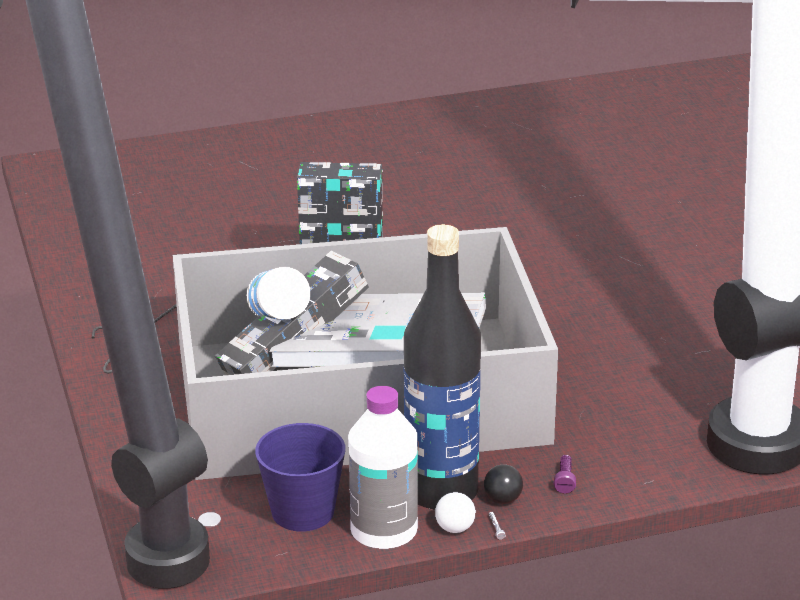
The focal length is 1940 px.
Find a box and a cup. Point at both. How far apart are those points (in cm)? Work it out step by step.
Box: at (322, 308), depth ≈ 209.2 cm
Cup: at (301, 473), depth ≈ 197.1 cm
Gap in the image plane ≈ 16.8 cm
Depth gap = 209.2 − 197.1 = 12.1 cm
Distance = √(gap in the image plane² + depth gap²) = √(16.8² + 12.1²) = 20.7 cm
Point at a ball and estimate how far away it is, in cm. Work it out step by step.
Position in the image: (455, 512)
Opposite edges: (435, 513), (474, 513)
Size in pixels = 474 − 435 = 39 px
Real size ≈ 3.8 cm
Depth = focal length × real size ÷ size in pixels = 1940 × 3.8 ÷ 39 = 189.0 cm
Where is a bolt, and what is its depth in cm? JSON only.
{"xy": [565, 476], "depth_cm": 196.9}
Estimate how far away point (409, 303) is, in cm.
213.0
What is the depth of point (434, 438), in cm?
191.4
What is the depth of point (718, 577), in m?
3.19
